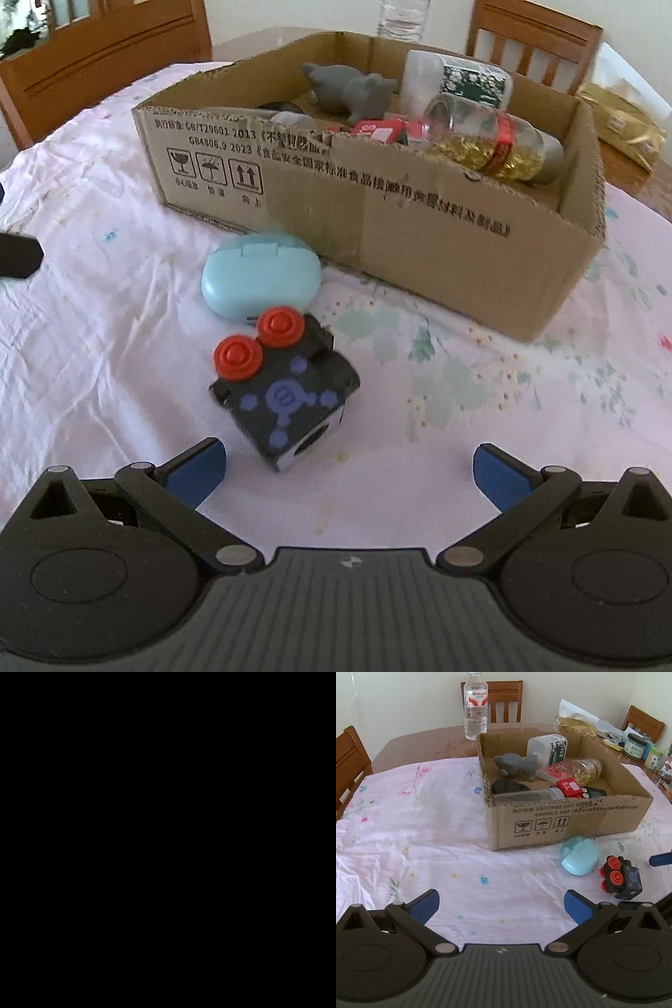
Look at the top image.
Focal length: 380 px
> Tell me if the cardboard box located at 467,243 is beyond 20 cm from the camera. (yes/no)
No
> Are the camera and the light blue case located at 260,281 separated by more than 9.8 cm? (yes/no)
Yes
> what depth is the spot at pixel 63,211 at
23.7 cm
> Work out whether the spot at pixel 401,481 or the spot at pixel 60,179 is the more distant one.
The spot at pixel 60,179
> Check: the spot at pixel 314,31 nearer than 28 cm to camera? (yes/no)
No
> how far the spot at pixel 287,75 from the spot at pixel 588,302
29.1 cm
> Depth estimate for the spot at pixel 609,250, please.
22.6 cm
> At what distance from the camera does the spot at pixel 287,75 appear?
27.3 cm
